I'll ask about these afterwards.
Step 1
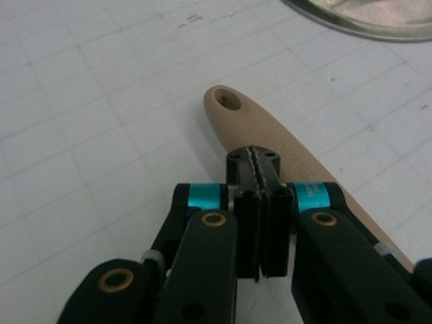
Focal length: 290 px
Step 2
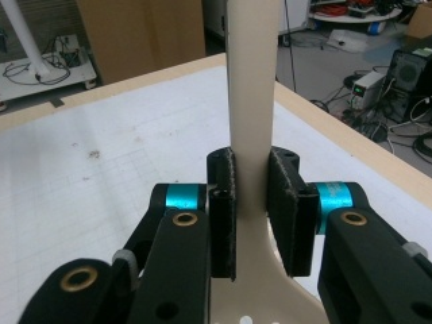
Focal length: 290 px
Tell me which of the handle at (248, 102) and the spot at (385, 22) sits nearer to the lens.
the handle at (248, 102)
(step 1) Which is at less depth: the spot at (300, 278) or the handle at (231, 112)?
the spot at (300, 278)
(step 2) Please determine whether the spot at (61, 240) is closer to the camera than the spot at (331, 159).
yes
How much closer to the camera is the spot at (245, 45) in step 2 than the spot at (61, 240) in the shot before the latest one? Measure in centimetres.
2.3cm
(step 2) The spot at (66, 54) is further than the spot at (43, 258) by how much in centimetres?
177.8cm
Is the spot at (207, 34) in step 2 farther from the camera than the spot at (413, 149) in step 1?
yes
